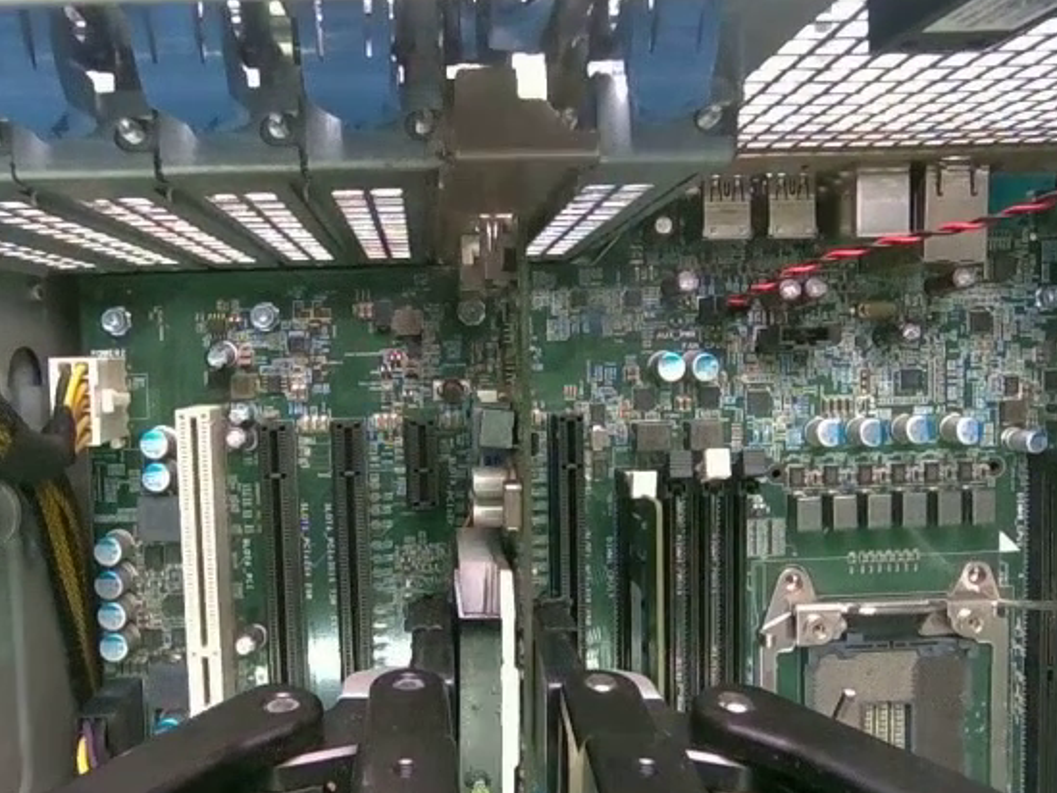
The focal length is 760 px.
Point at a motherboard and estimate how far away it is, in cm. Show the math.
Location: (776, 445)
Edge pixels: (94, 466), (1029, 502)
Span in pixels = sqrt((1029 - 94)^2 + (502 - 466)^2) = 936 px
Real span: about 27.5 cm
Depth = focal length * real span / span in pixels = 760 * 27.5 / 936 = 22.3 cm
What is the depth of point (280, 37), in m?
0.10
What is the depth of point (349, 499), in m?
0.21
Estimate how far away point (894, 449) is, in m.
0.22
